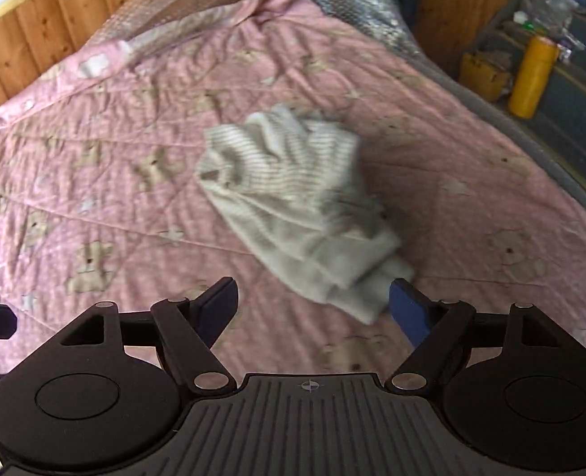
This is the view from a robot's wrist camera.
> Judging from the image, how far is the yellow cylinder located at (x=531, y=76) from the garment located at (x=298, y=204)?
105 cm
> how far apart the surface at (x=482, y=238) and the surface at (x=101, y=235)
36 cm
> Which is farther from the spot the photo was taken from, the surface at (x=301, y=64) or the garment located at (x=298, y=204)?
the surface at (x=301, y=64)
> I'd like the distance from the camera to the yellow cylinder located at (x=531, y=76).
79 cm
